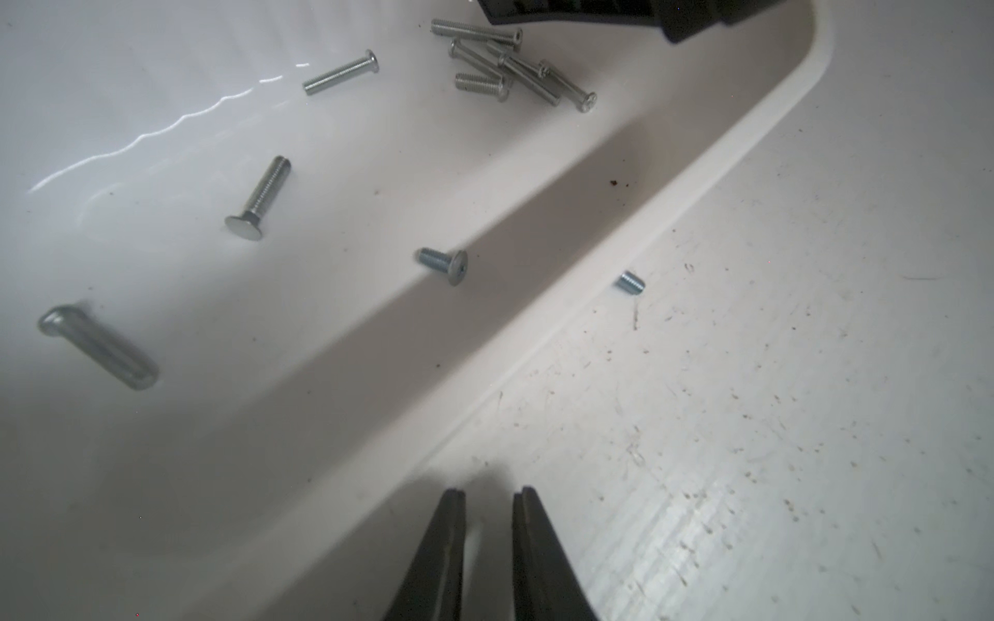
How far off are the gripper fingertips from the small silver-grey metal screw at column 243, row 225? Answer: Approximately 12 cm
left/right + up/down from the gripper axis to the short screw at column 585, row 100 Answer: 4 cm right and 9 cm up
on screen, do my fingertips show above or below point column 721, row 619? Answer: Above
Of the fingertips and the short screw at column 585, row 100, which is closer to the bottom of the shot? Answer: The fingertips
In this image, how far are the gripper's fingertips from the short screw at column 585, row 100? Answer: Approximately 16 cm
